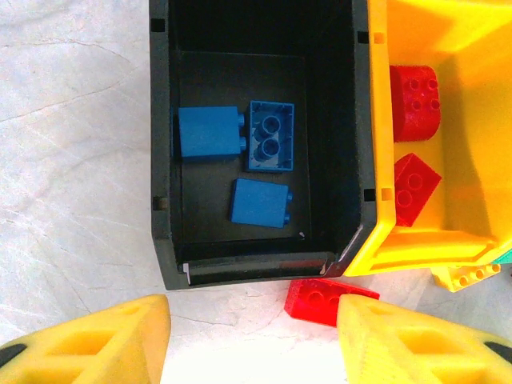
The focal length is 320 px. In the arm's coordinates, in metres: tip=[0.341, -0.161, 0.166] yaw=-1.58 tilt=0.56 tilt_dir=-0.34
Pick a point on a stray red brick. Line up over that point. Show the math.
Stray red brick: at (327, 300)
Where the gripper would land: (218, 262)
Error right in the picture ≈ 0.080 m
Error up in the picture ≈ -0.033 m
Picture right, in the arm's axes = (cos(yaw), sin(yaw)) = (cos(-1.58), sin(-1.58)) = (-0.009, -1.000)
Picture up, in the arm's axes = (-sin(yaw), cos(yaw)) = (1.000, -0.009)
Move = error right × picture right + error up × picture up = 0.080 × (-0.009, -1.000) + (-0.033) × (1.000, -0.009) = (-0.034, -0.080) m
Goal = tip + move = (0.341, -0.161) + (-0.034, -0.080) = (0.307, -0.241) m
Distance to move = √((-0.034)² + (-0.080)²) = 0.087 m
Lined up to begin with (within 0.02 m)? 0.087 ≥ 0.02, so no
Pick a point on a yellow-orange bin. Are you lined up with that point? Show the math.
Yellow-orange bin: at (380, 96)
Where the gripper would land: (218, 262)
Error right in the picture ≈ 0.086 m
Error up in the picture ≈ 0.095 m
Picture right, in the arm's axes = (cos(yaw), sin(yaw)) = (cos(-1.58), sin(-1.58)) = (-0.009, -1.000)
Picture up, in the arm's axes = (-sin(yaw), cos(yaw)) = (1.000, -0.009)
Move = error right × picture right + error up × picture up = 0.086 × (-0.009, -1.000) + 0.095 × (1.000, -0.009) = (0.094, -0.087) m
Goal = tip + move = (0.341, -0.161) + (0.094, -0.087) = (0.435, -0.248) m
Distance to move = √(0.094² + (-0.087)²) = 0.128 m
Lined up (within 0.02 m)? 0.128 ≥ 0.02, so no
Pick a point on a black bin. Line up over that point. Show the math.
Black bin: at (159, 159)
Where the gripper would land: (218, 262)
Error right in the picture ≈ -0.034 m
Error up in the picture ≈ 0.057 m
Picture right, in the arm's axes = (cos(yaw), sin(yaw)) = (cos(-1.58), sin(-1.58)) = (-0.009, -1.000)
Picture up, in the arm's axes = (-sin(yaw), cos(yaw)) = (1.000, -0.009)
Move = error right × picture right + error up × picture up = -0.034 × (-0.009, -1.000) + 0.057 × (1.000, -0.009) = (0.057, 0.033) m
Goal = tip + move = (0.341, -0.161) + (0.057, 0.033) = (0.398, -0.128) m
Distance to move = √(0.057² + 0.033²) = 0.066 m
Lined up to begin with (within 0.02 m)? 0.066 ≥ 0.02, so no
